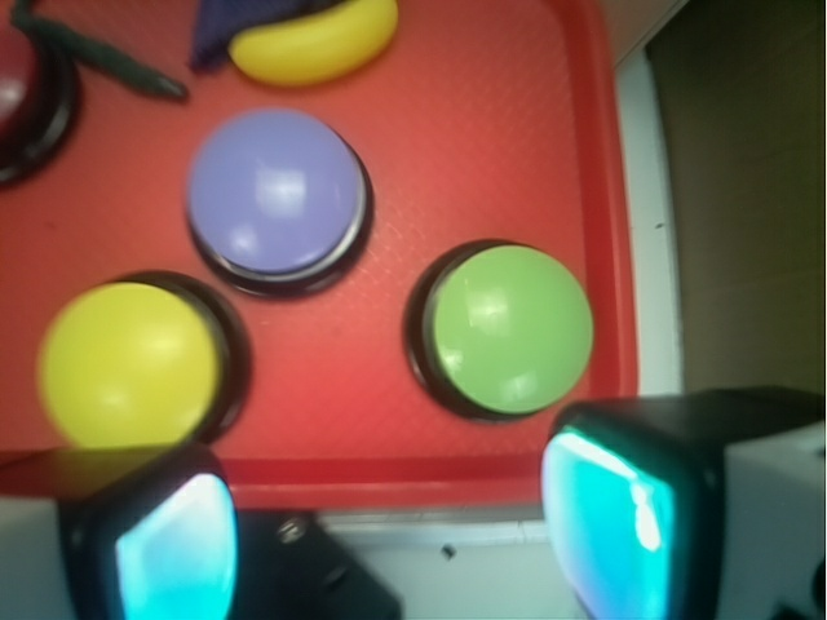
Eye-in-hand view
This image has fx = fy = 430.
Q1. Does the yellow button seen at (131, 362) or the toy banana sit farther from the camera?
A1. toy banana

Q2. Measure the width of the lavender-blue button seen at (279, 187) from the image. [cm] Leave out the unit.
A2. 7.8

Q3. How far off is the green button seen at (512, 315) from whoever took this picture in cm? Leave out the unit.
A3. 17.5

